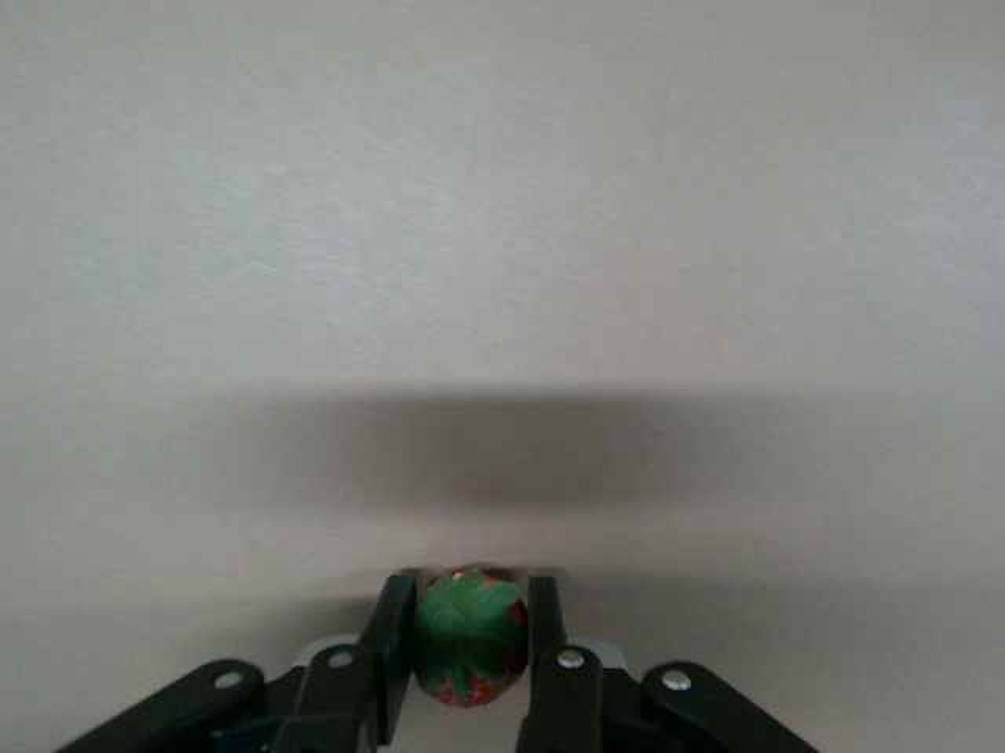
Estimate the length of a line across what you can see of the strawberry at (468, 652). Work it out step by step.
Physical span ≈ 3.0 cm
Opposite edges: (468, 568), (468, 706)
Apparent span = 706 − 568 = 138 px
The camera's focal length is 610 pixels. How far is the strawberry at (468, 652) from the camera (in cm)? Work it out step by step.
Depth = focal length × physical span / apparent span = 610 × 3.0 / 138 = 13.3 cm
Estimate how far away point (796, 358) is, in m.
0.160
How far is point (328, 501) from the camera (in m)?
0.154
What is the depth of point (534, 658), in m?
0.123
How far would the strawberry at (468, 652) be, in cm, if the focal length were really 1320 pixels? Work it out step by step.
Depth = focal length × physical span / apparent span = 1320 × 3.0 / 138 = 28.7 cm
